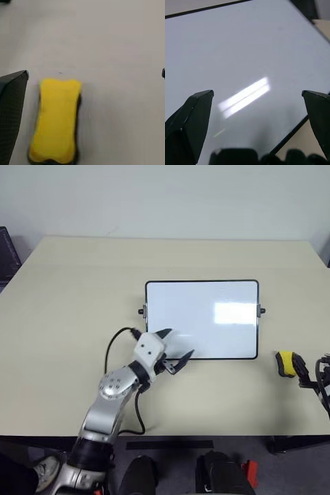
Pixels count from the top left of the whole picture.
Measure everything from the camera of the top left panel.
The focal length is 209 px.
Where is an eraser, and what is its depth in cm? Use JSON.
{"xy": [55, 121], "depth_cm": 16.1}
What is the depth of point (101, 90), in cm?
19.2
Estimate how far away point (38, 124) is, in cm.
15.8
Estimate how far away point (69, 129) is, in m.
0.16
